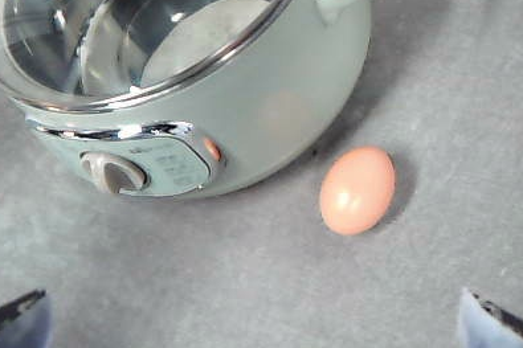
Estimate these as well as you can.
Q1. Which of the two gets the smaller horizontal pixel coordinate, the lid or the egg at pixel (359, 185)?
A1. The lid

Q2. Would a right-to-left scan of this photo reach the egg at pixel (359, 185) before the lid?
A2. Yes

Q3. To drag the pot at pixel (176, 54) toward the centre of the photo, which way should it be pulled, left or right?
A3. Right

